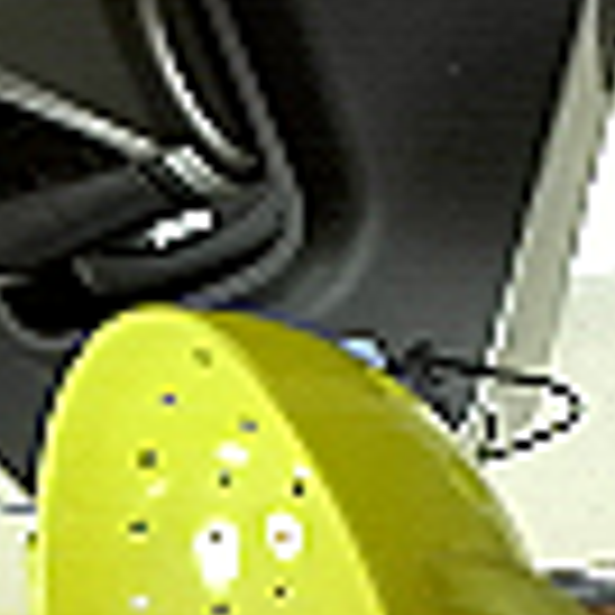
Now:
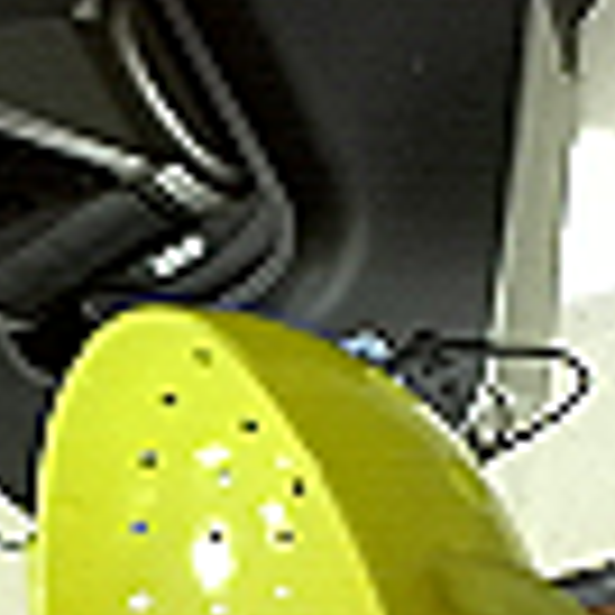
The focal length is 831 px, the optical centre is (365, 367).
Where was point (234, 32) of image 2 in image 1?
[267, 6]
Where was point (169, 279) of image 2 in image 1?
[169, 251]
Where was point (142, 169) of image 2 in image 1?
[151, 151]
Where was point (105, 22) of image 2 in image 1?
out of view
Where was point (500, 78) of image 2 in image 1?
[536, 96]
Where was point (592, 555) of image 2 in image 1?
[556, 559]
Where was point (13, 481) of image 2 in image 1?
out of view
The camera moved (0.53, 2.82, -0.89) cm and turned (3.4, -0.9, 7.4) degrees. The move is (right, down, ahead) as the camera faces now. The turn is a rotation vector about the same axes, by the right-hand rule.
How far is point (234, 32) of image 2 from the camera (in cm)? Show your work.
In image 1: (267, 6)
Lens distortion: small
Corrected for the turn = (267, 6) rotated by (-3.4, 0.9, -7.4) degrees = (241, 78)
Parallax in y = 78 - 32 = 46 px
Pixels from centre = 78 - 367 = -289 px
Depth = (focal length · move down - pixels from centre · move ahead) / parallax = (831 · 2.82 - (-289) · (-0.89)) / 46 = (2343.42 - 257.21) / 46 = 2086.21 / 46 = 45.4 cm
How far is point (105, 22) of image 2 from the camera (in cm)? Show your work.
In image 1: out of view, so can't triangulate
Depth by eye ≈ 39.4 cm
